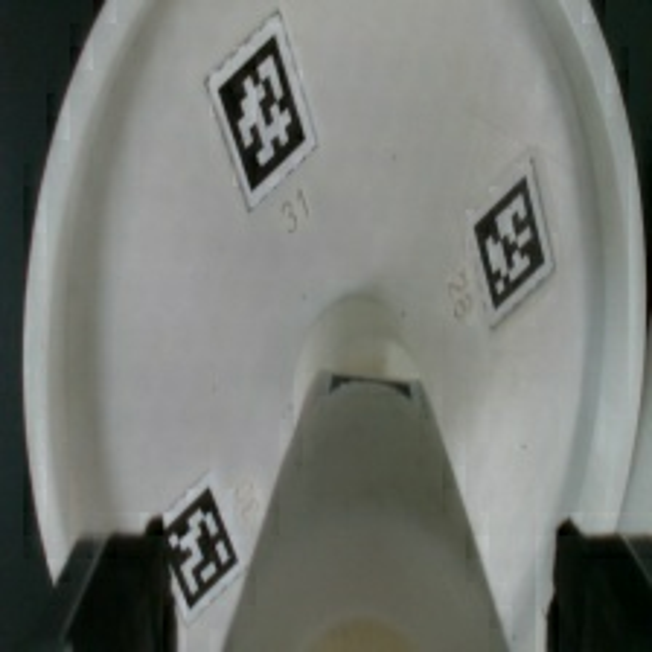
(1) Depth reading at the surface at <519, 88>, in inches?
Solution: 6.1 inches
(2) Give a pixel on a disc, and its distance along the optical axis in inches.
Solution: <176, 263>, 5.8 inches
